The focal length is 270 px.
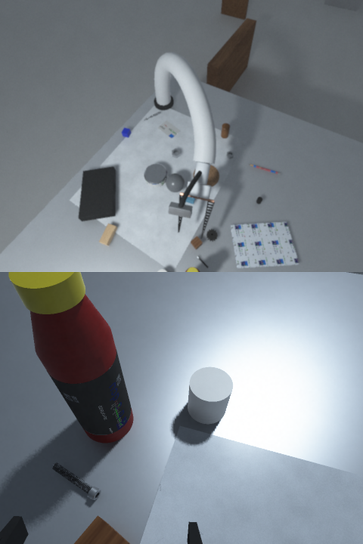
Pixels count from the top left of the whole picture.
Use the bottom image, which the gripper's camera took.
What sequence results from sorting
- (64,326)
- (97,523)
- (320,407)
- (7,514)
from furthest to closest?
1. (320,407)
2. (7,514)
3. (97,523)
4. (64,326)

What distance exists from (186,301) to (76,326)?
22.0cm

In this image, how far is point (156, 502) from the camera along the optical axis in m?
0.197

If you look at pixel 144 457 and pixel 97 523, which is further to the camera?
pixel 144 457

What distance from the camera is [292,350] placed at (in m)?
0.282

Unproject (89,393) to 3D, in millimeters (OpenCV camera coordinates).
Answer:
(-57, -9, 162)

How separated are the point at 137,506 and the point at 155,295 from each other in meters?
0.249

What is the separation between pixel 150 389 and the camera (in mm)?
252

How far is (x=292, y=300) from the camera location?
32.5cm

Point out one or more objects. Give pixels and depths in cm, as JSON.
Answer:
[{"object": "bottle", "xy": [77, 351], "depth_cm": 13.6}, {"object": "cylinder", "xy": [209, 394], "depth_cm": 20.7}, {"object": "bolt", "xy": [78, 481], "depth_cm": 19.7}]

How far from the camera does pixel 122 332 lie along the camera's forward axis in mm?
292

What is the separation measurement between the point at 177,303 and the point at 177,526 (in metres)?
0.246

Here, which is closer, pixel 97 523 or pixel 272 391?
pixel 97 523

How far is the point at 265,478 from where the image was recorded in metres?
0.209

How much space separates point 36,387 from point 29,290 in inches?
6.44

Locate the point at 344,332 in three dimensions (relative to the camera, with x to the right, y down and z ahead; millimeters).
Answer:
(174, -81, 297)

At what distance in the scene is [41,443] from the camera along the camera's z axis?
220mm

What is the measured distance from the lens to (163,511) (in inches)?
7.63
